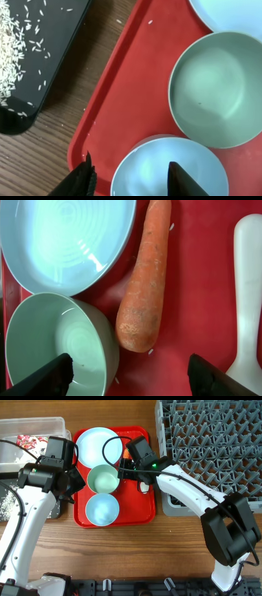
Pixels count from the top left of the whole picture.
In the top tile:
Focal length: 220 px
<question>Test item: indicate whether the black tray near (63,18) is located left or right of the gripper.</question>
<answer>Left.</answer>
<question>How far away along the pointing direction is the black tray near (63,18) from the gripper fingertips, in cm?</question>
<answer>18.3 cm.</answer>
